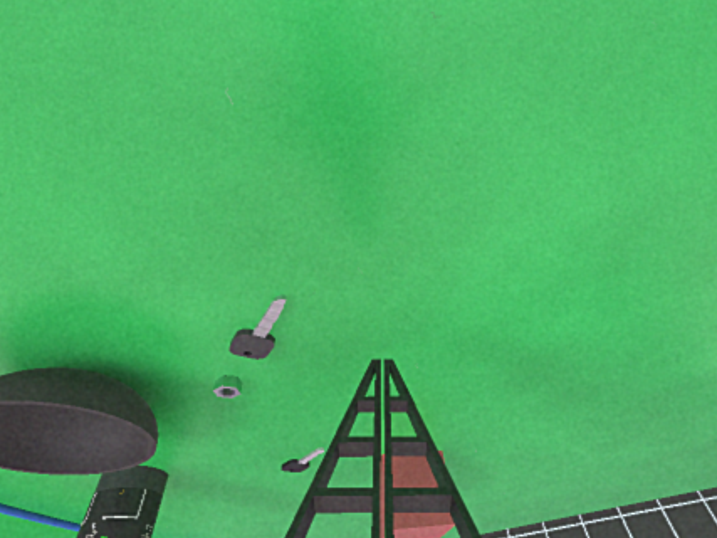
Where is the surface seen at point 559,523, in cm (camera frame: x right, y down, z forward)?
(33.0, 41.3, 60.2)

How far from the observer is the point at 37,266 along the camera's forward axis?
153 mm

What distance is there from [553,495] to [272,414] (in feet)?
1.439

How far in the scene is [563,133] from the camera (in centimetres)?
12.1

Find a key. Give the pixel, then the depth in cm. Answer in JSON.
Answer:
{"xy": [257, 337], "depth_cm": 18.8}

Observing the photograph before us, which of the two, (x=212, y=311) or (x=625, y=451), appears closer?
(x=212, y=311)

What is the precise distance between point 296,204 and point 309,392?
0.144m

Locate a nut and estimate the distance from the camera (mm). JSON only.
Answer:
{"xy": [227, 387], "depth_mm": 214}

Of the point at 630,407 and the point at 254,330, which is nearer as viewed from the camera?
the point at 254,330

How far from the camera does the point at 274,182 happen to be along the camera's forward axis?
130mm

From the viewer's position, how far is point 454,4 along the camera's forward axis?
0.308 feet

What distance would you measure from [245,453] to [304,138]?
26.8 cm

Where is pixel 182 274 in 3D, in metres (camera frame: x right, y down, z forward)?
(-0.072, 0.002, 0.160)

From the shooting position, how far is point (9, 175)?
0.125 meters

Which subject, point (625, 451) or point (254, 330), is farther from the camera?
point (625, 451)

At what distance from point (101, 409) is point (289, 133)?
15.3cm

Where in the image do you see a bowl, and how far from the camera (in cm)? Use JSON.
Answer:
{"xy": [54, 429], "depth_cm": 22.8}

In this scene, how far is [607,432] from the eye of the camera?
13.16 inches

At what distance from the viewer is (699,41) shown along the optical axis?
0.102 m

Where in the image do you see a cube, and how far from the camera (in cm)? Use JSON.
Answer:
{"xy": [413, 522], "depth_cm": 29.4}

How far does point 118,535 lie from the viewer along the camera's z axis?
0.896 feet
